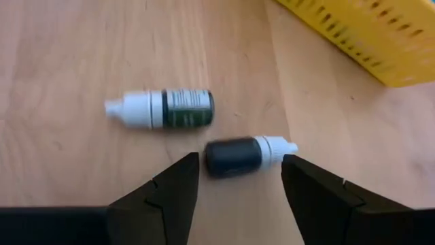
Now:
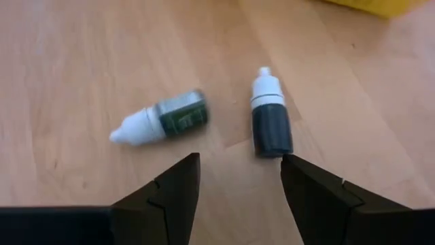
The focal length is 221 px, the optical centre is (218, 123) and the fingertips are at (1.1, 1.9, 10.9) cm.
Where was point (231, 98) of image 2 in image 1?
[235, 109]
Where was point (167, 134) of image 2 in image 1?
[164, 125]
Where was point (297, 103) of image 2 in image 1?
[292, 133]
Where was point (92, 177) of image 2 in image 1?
[70, 141]
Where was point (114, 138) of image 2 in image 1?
[110, 112]
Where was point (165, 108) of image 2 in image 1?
[172, 100]
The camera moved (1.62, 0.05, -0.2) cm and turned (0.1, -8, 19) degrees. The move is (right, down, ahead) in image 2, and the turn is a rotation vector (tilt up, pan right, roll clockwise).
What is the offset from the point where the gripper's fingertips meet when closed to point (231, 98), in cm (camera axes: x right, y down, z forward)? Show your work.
Match in image 1: (235, 109)
Lens distortion: small
Without the rotation = (235, 109) rotated by (-0.1, 8, -19) degrees = (260, 99)
Disparity in x = 260 - 231 = 29 px
Pixels from centre = 260 - 218 = 42 px
Depth = (focal length * move right - pixels from centre * move ahead) / disparity = (221 * 1.62 - 42 * (-0.2)) / 29 = (358.02 - (-8.4)) / 29 = 366.42 / 29 = 12.6 cm
Right of the camera = (x - centre x) * depth / focal length = (231 - 218) * 12.6 / 221 = 0.7 cm
Down from the camera = (y - centre y) * depth / focal length = (98 - 123) * 12.6 / 221 = -1.4 cm
From the fingertips = (right, down, depth) - fingertips = (0.7, -1.4, 12.6) - (1.1, 1.9, 10.9) = (-0.4, -3.3, 1.7) cm
Would closing now pinch that exact spot? no
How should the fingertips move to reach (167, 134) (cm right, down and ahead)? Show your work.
Match in image 1: (164, 125)
Lens distortion: small
Without the rotation = (164, 125) rotated by (-0.1, 8, -19) degrees = (199, 137)
Disparity in x = 199 - 167 = 32 px
Pixels from centre = 199 - 218 = -19 px
Depth = (focal length * move right - pixels from centre * move ahead) / disparity = (221 * 1.62 - (-19) * (-0.2)) / 32 = (358.02 - 3.8) / 32 = 354.22 / 32 = 11.1 cm
Right of the camera = (x - centre x) * depth / focal length = (167 - 218) * 11.1 / 221 = -2.6 cm
Down from the camera = (y - centre y) * depth / focal length = (134 - 123) * 11.1 / 221 = 0.6 cm
From the fingertips = (right, down, depth) - fingertips = (-2.6, 0.6, 11.1) - (1.1, 1.9, 10.9) = (-3.7, -1.3, 0.2) cm
Would closing now pinch that exact spot? maybe
